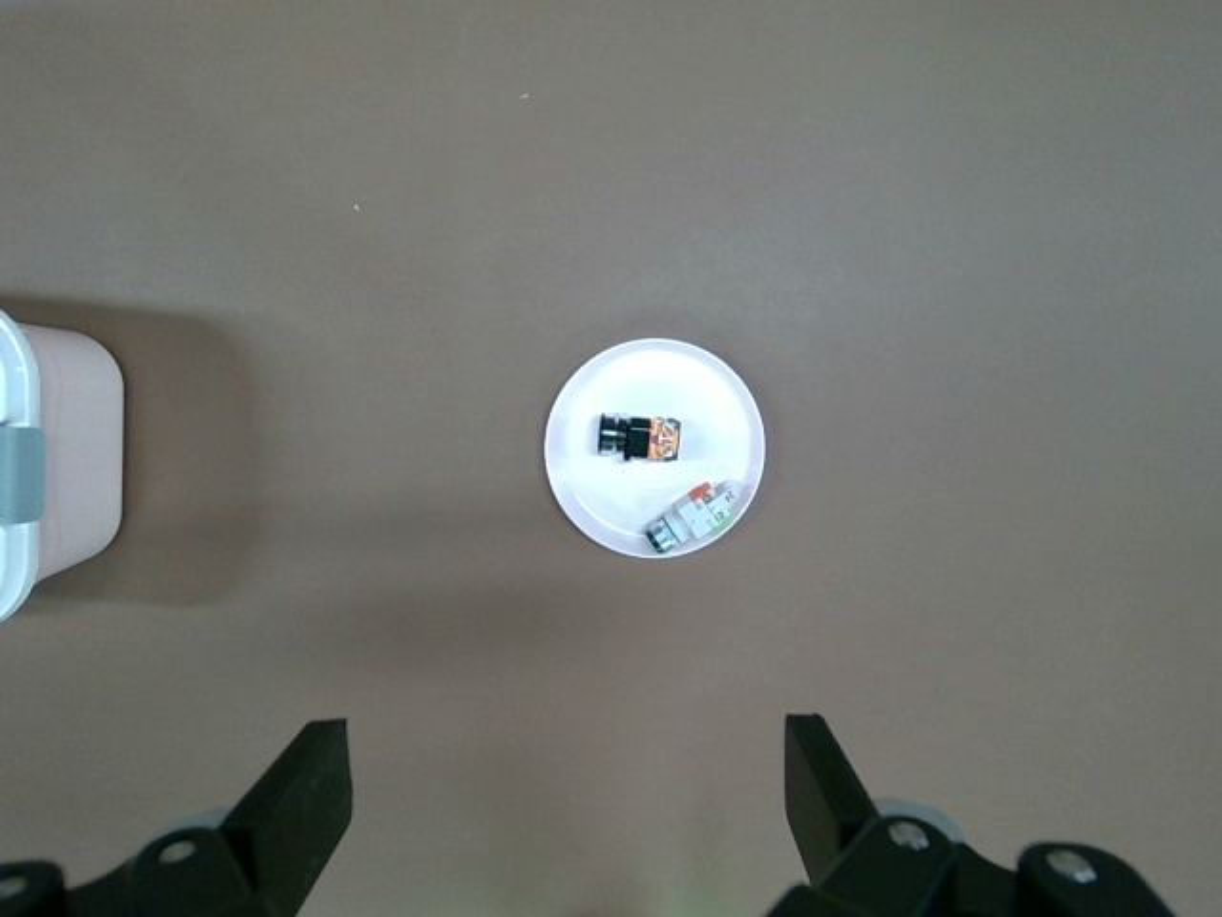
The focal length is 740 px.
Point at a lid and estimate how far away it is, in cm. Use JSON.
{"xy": [20, 371], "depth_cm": 48.6}
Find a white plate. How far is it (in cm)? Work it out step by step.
Position in the image: (655, 377)
Edges: (545, 447), (764, 447)
Span in pixels = 764 - 545 = 219 px
Physical span: about 18.5 cm
Distance from the camera = focal length * physical span / span in pixels = 740 * 18.5 / 219 = 62.5 cm
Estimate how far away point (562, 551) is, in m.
0.649
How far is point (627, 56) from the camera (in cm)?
60.4
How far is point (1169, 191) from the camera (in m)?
0.610
